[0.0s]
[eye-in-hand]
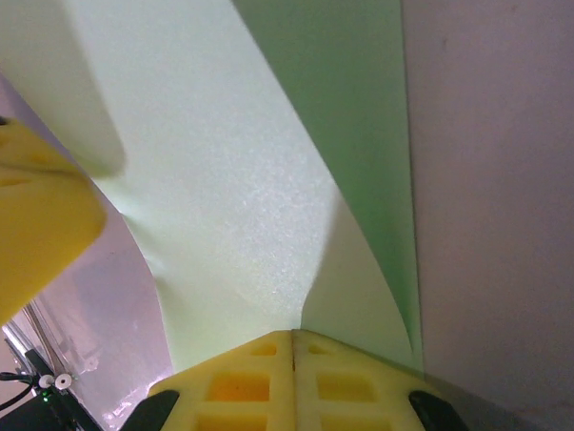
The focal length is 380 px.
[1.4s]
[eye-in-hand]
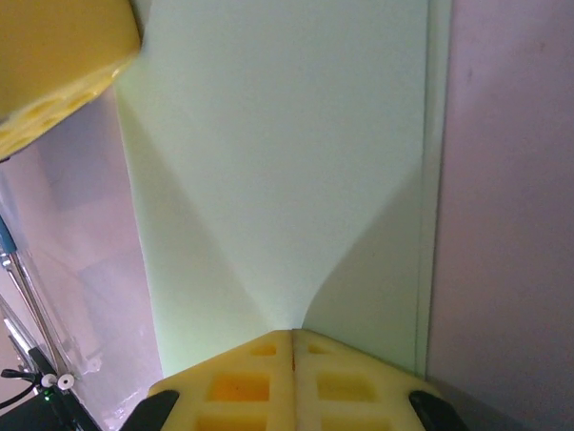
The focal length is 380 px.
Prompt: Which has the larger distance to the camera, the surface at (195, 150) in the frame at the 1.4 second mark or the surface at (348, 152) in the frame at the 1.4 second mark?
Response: surface at (195, 150) in the frame at the 1.4 second mark

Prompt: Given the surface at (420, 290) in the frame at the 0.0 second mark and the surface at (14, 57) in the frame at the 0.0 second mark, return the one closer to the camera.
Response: surface at (420, 290) in the frame at the 0.0 second mark

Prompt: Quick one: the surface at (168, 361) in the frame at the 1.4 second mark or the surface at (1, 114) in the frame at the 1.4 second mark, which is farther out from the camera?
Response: surface at (168, 361) in the frame at the 1.4 second mark

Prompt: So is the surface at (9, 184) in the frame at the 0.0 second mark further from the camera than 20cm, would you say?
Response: no

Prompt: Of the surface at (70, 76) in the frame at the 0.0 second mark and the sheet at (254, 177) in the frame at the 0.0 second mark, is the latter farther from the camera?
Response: no

